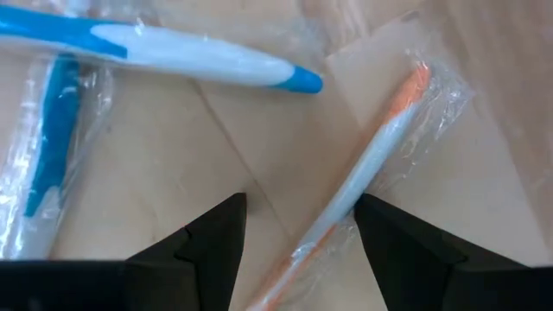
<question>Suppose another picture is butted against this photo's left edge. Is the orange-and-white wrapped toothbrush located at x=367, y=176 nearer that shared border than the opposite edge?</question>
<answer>no</answer>
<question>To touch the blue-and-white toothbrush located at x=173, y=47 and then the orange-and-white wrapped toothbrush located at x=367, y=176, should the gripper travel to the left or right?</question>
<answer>right</answer>
